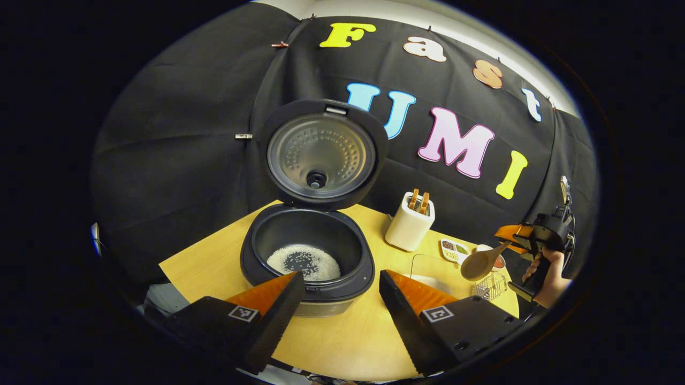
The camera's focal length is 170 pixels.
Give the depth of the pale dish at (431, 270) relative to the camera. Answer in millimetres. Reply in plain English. Along the camera's viewing axis, the pale dish at (431, 270) is 457 mm out.
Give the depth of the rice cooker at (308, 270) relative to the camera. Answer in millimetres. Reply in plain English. Along the camera's viewing axis, the rice cooker at (308, 270) is 329 mm out.
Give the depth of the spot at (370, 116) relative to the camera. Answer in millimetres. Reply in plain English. Along the camera's viewing axis, the spot at (370, 116) is 236 mm out.
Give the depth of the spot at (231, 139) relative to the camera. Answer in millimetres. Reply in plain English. Along the camera's viewing axis, the spot at (231, 139) is 708 mm out.
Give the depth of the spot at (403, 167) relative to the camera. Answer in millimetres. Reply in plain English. Along the camera's viewing axis, the spot at (403, 167) is 749 mm out.
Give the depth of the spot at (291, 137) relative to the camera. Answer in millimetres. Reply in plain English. Along the camera's viewing axis, the spot at (291, 137) is 272 mm out.
